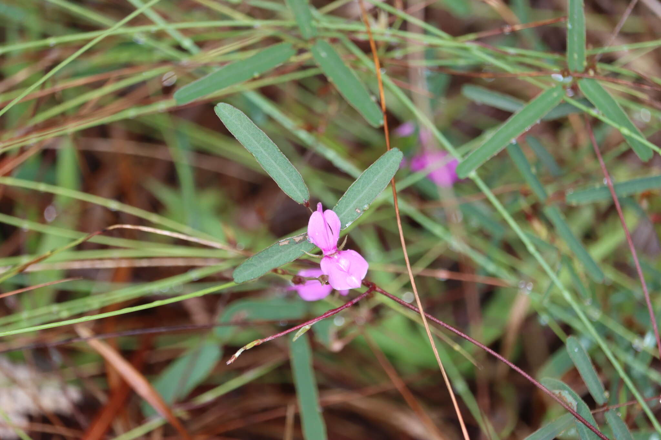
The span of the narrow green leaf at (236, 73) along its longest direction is 3 centimetres.
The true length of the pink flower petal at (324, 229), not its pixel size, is 1 centimetre.
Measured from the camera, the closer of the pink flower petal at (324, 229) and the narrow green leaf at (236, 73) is the pink flower petal.
